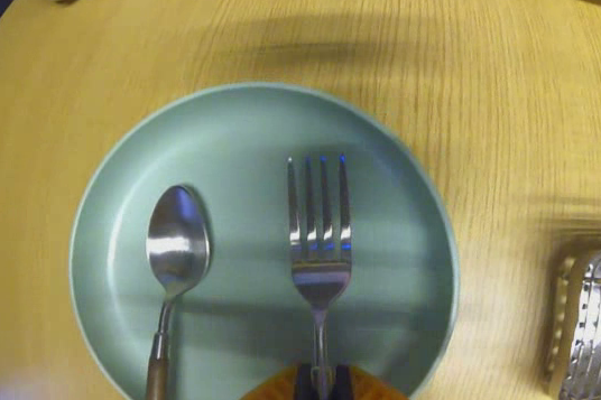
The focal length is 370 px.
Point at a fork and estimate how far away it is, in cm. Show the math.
Pixel: (326, 277)
Edge pixels: (292, 279), (350, 277)
Span in pixels = sqrt((350 - 292)**2 + (279 - 277)**2) = 58 px
True span ~ 2.4 cm
Depth = focal length * true span / span in pixels = 370 * 2.4 / 58 = 15.3 cm
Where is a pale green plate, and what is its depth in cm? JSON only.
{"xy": [216, 139], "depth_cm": 18.8}
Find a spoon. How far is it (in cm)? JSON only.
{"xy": [177, 240], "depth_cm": 18.2}
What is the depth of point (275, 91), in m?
0.165
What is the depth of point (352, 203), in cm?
17.8
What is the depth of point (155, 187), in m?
0.188
